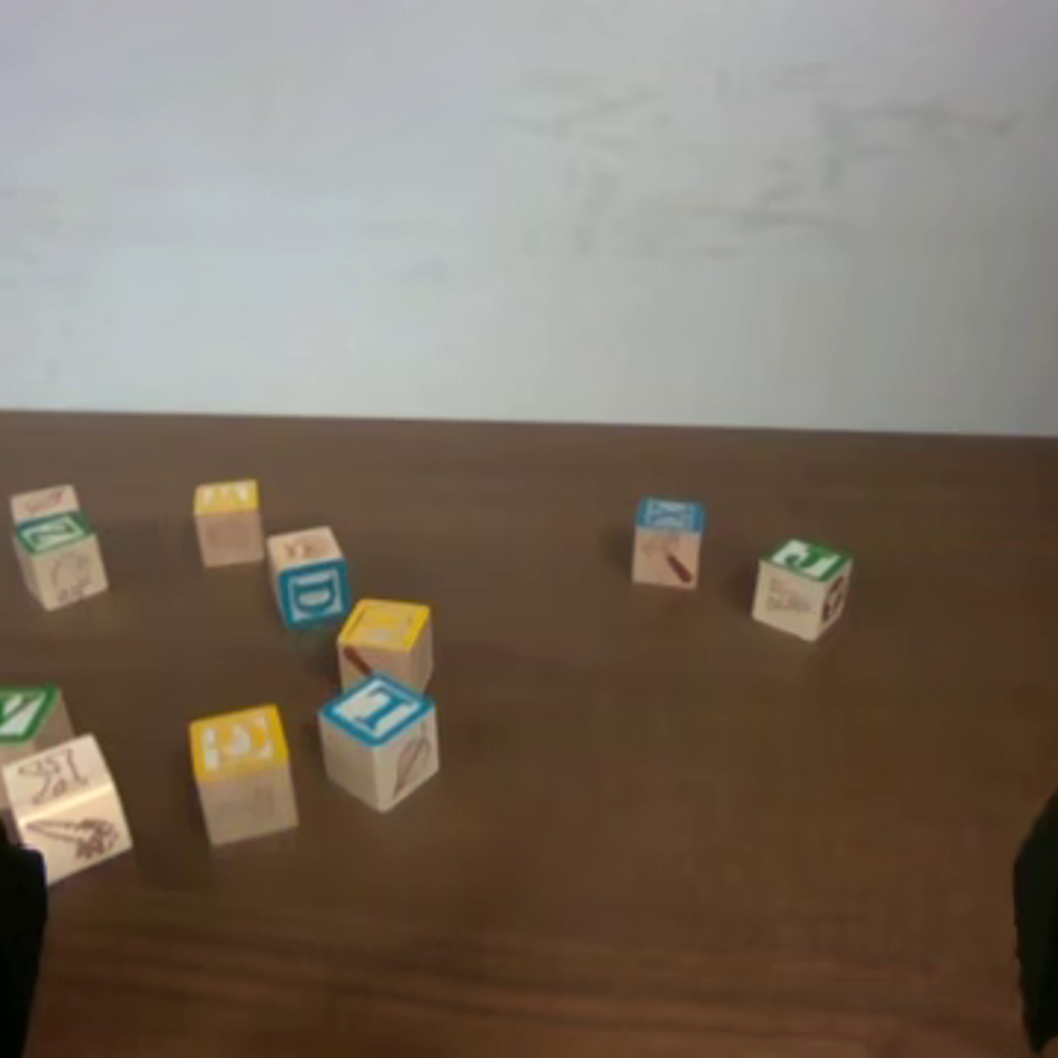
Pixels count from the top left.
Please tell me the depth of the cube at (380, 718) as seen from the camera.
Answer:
about 12.9 in
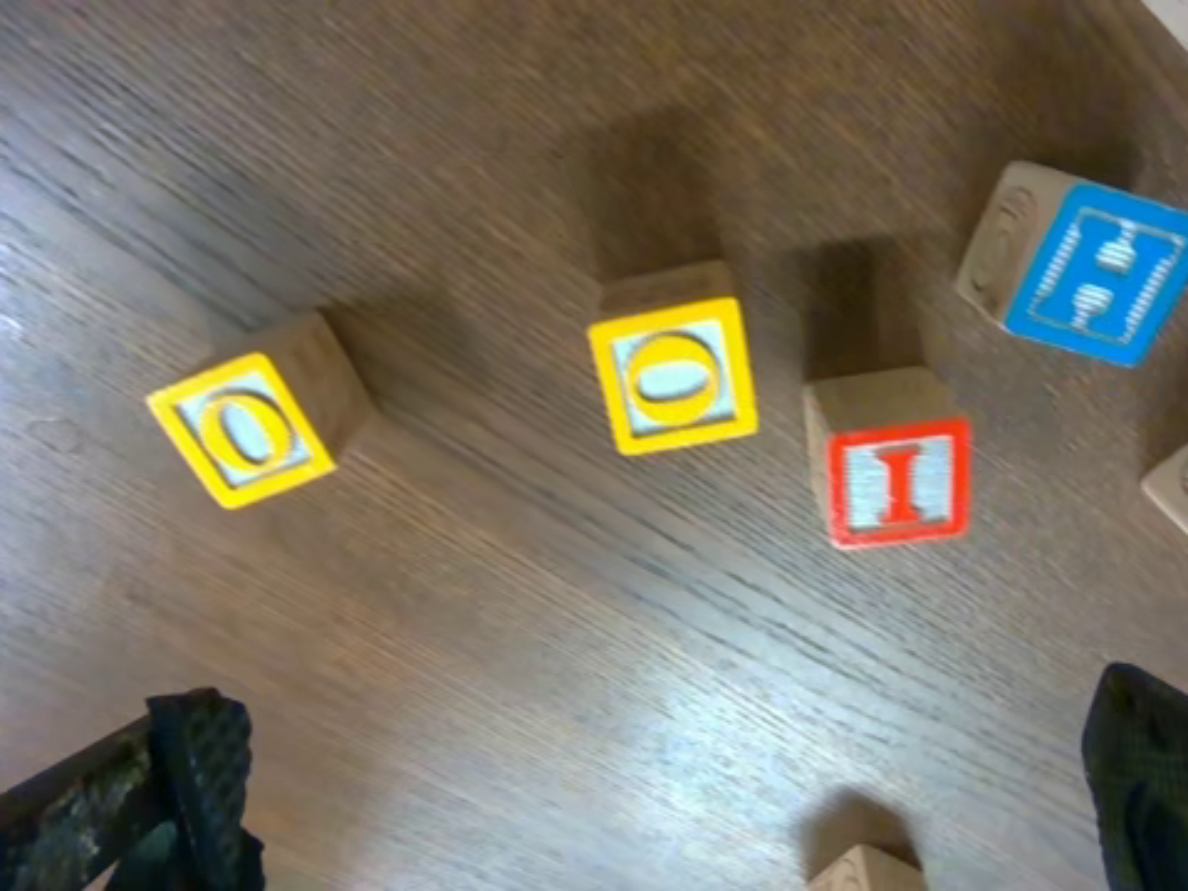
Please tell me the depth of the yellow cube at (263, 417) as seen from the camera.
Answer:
about 6.6 in
